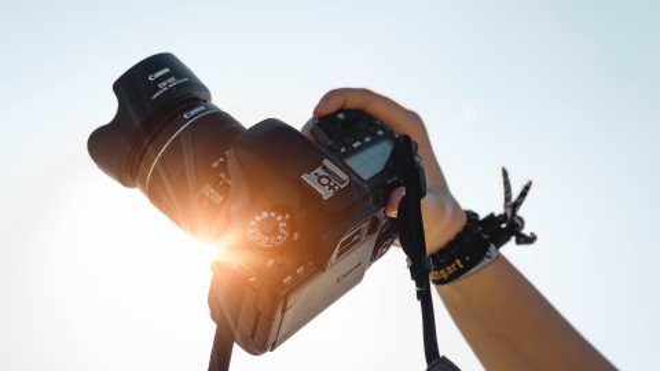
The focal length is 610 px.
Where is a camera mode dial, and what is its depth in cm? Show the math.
Position in the image: (268, 228)
Edges: (248, 232), (289, 224)
Size in the image = √((289 − 248)² + (232 − 224)²) = 42 px
Real size ≈ 2.1 cm
Depth = focal length × real size ÷ size in the image = 610 × 2.1 ÷ 42 = 30.5 cm
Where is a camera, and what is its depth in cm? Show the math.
Position in the image: (256, 191)
Edges: (113, 87), (369, 265)
Size in the image = √((369 − 113)² + (265 − 87)²) = 312 px
Real size ≈ 16.9 cm
Depth = focal length × real size ÷ size in the image = 610 × 16.9 ÷ 312 = 33.0 cm
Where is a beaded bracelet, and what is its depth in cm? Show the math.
Position in the image: (481, 239)
Edges: (433, 282), (531, 186)
Size in the image = √((531 − 433)² + (282 − 186)²) = 137 px
Real size ≈ 9.8 cm
Depth = focal length × real size ÷ size in the image = 610 × 9.8 ÷ 137 = 43.6 cm
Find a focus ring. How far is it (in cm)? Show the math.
Position in the image: (189, 162)
Edges: (158, 208), (224, 113)
Size in the image = √((224 − 158)² + (208 − 113)²) = 116 px
Real size ≈ 7.6 cm
Depth = focal length × real size ÷ size in the image = 610 × 7.6 ÷ 116 = 40.0 cm
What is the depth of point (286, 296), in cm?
30.8
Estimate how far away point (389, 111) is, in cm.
42.2
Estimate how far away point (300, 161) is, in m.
0.319
